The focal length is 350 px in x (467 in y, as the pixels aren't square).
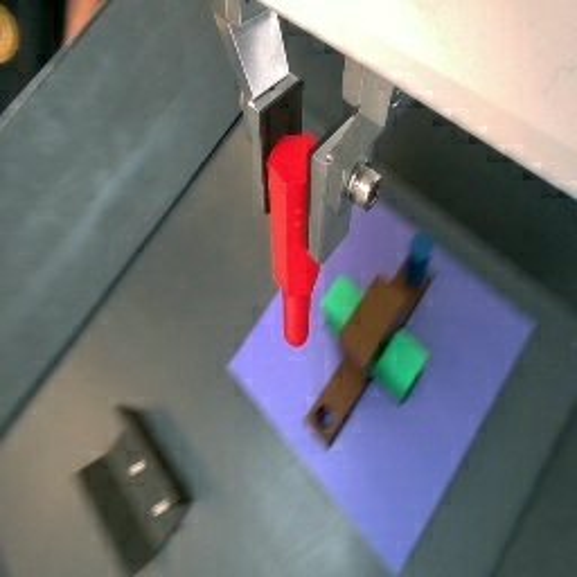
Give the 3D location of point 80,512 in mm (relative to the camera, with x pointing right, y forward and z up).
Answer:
(-261, 450, -218)

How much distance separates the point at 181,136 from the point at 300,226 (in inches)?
18.19

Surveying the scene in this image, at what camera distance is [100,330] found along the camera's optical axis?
52.0 centimetres

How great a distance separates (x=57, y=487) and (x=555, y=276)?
0.64 meters

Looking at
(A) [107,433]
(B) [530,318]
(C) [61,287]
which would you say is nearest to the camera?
(B) [530,318]

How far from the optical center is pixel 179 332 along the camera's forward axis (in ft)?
1.62

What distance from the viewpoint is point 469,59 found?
0.197 ft

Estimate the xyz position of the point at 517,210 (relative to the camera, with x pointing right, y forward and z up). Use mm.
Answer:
(253, 374, 63)

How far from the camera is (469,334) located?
363mm

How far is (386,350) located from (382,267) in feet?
0.34

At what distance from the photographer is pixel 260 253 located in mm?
501

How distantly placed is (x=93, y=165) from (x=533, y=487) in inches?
24.59

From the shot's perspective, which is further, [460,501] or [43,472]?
[43,472]

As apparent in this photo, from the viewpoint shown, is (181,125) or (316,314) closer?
(316,314)

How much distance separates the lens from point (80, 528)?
44.3 centimetres

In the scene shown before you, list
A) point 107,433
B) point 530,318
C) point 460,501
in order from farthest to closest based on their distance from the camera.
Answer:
point 107,433 > point 530,318 > point 460,501

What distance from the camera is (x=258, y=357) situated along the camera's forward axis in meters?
0.40

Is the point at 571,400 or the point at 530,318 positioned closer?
the point at 571,400

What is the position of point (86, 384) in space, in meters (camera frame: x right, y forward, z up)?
(-0.279, 0.499, -0.103)

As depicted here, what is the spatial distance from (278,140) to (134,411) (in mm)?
405

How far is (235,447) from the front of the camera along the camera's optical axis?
0.43m

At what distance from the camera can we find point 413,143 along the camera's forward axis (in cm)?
43.2

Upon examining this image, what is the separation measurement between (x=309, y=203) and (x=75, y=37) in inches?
20.40
